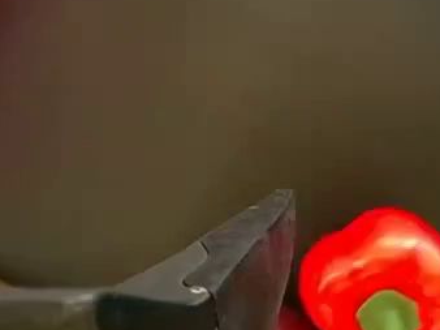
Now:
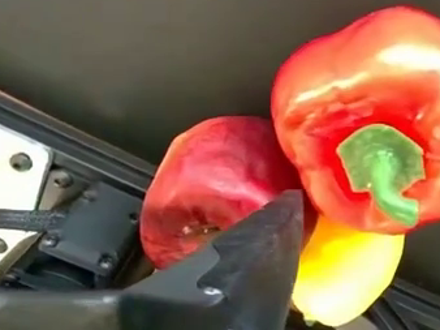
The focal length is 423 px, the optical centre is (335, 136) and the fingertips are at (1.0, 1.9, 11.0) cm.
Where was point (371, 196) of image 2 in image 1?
out of view
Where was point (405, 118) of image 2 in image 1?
[402, 283]
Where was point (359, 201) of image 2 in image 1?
out of view
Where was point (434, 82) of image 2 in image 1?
[417, 256]
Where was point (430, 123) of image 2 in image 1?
[419, 285]
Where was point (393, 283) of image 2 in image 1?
out of view
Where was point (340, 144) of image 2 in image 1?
[358, 309]
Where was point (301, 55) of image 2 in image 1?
[321, 246]
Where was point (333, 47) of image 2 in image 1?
[344, 239]
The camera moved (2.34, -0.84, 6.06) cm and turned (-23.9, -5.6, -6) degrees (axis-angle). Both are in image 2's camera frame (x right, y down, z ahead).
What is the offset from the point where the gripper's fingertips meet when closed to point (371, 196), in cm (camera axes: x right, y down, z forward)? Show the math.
In image 1: out of view, so can't triangulate
Depth ≈ 13.8 cm
Right of the camera = (x − centre x) × depth / focal length = (371 − 335) × 13.8 / 423 = 1.2 cm
Down from the camera = (y − centre y) × depth / focal length = (196 − 136) × 13.8 / 423 = 2.0 cm
From the fingertips = (right, down, depth) − fingertips = (1.2, 2.0, 13.8) − (1.0, 1.9, 11.0) = (0.2, 0.1, 2.8) cm
Between the fingers? no
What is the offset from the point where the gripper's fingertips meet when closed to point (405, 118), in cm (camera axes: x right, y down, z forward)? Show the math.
In image 1: (402, 283)
Lens distortion: small
Without the rotation = (402, 283) rotated by (23.9, 5.6, 6) degrees = (434, 110)
Shift in x = 434 − 405 = 29 px
Pixels from centre = 434 − 335 = 99 px
Depth = (focal length × move right − pixels from centre × move ahead) / shift = (423 × 2.34 − 99 × 6.06) / 29 = (989.82 − 599.94) / 29 = 389.88 / 29 = 13.4 cm
Right of the camera = (x − centre x) × depth / focal length = (405 − 335) × 13.4 / 423 = 2.2 cm
Down from the camera = (y − centre y) × depth / focal length = (118 − 136) × 13.4 / 423 = -0.6 cm
From the fingertips = (right, down, depth) − fingertips = (2.2, -0.6, 13.4) − (1.0, 1.9, 11.0) = (1.2, -2.5, 2.4) cm
Between the fingers? no
